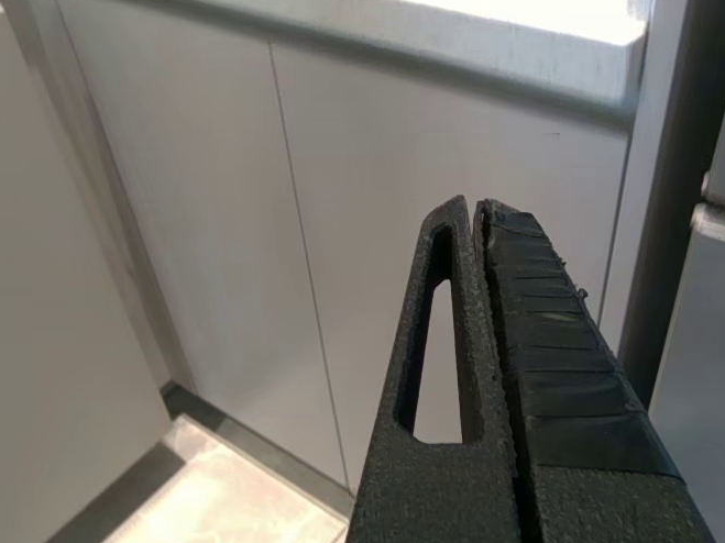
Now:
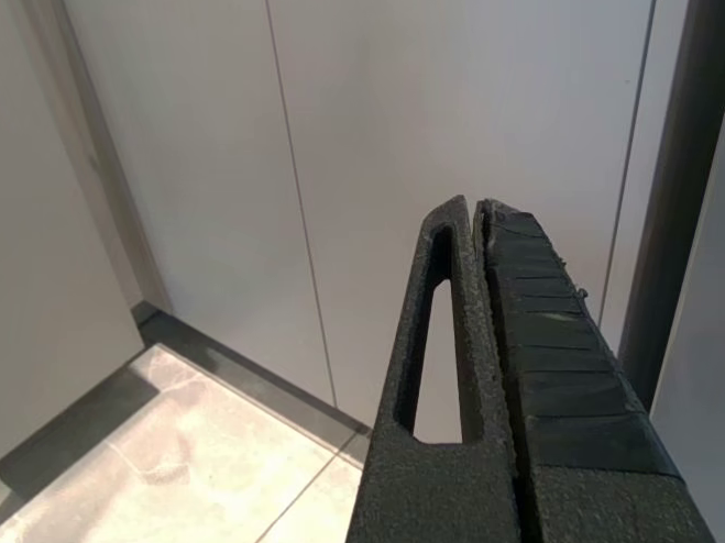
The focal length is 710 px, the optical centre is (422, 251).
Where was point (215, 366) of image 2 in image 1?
[235, 437]
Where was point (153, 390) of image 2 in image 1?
[180, 461]
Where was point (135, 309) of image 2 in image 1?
[163, 388]
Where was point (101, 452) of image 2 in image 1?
[135, 523]
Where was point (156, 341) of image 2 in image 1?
[181, 412]
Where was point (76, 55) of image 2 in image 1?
[117, 187]
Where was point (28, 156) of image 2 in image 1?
[77, 280]
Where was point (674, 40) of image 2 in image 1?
[627, 260]
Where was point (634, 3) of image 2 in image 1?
[594, 230]
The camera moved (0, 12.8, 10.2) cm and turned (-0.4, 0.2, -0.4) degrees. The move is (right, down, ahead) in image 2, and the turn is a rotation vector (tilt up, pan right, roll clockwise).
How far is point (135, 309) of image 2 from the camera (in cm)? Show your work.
Match in image 1: (163, 388)
Lens distortion: small
Without the rotation = (163, 388) rotated by (0.4, -0.2, 0.4) degrees = (160, 381)
Shift in y = 381 - 309 = 72 px
Pixels from centre = 381 - 251 = 130 px
Depth = (focal length * move down - pixels from centre * move ahead) / shift = (710 * 12.8 - 130 * 10.2) / 72 = (9088 - 1326) / 72 = 7762 / 72 = 107.8 cm
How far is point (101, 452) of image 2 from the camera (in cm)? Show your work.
Match in image 1: (135, 523)
Lens distortion: small
Without the rotation = (135, 523) rotated by (0.4, -0.2, 0.4) degrees = (131, 516)
Shift in y = 516 - 452 = 64 px
Pixels from centre = 516 - 251 = 265 px
Depth = (focal length * move down - pixels from centre * move ahead) / shift = (710 * 12.8 - 265 * 10.2) / 64 = (9088 - 2703) / 64 = 6385 / 64 = 99.8 cm
